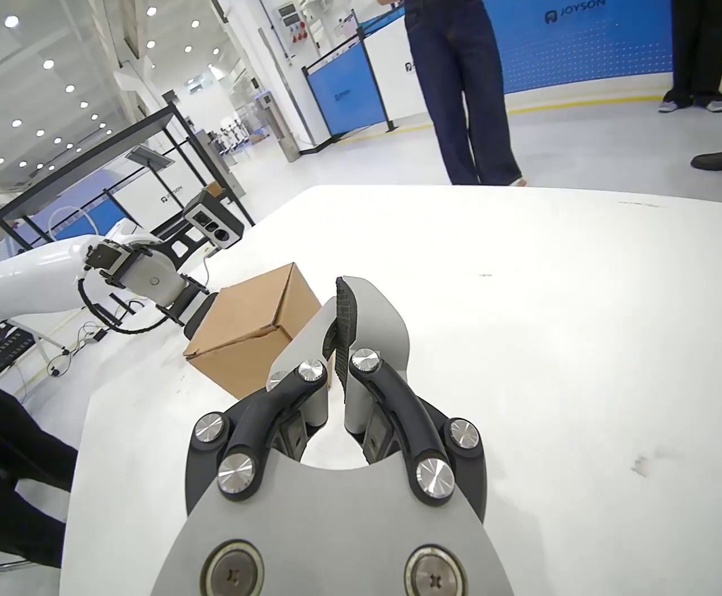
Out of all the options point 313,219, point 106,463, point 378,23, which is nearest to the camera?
point 106,463

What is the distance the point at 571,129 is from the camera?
5.264 ft

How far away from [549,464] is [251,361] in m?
0.182

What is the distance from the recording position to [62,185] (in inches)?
42.91

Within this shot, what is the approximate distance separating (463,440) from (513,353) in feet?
0.460

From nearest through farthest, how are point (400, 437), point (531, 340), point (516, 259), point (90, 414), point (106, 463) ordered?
point (400, 437), point (531, 340), point (516, 259), point (106, 463), point (90, 414)

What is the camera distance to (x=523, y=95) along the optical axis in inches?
88.90

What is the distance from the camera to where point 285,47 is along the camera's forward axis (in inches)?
135.21

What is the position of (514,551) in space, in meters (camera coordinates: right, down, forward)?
(0.082, 0.114, 0.112)

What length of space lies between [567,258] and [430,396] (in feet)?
0.531

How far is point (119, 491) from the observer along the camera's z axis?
249mm

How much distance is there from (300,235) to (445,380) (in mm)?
380

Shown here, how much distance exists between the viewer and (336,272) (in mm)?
353

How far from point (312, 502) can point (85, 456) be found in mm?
410

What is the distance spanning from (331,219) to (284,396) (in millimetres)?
438

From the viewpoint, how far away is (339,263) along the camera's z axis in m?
0.363

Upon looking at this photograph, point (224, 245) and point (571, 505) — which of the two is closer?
point (571, 505)

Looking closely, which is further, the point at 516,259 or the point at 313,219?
the point at 313,219

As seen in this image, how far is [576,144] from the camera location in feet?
4.831

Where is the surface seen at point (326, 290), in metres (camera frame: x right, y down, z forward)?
(-0.014, -0.007, 0.334)

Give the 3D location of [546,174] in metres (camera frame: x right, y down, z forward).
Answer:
(1.202, -0.697, 1.420)

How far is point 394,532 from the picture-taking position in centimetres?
5.1

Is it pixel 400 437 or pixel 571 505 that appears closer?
pixel 400 437
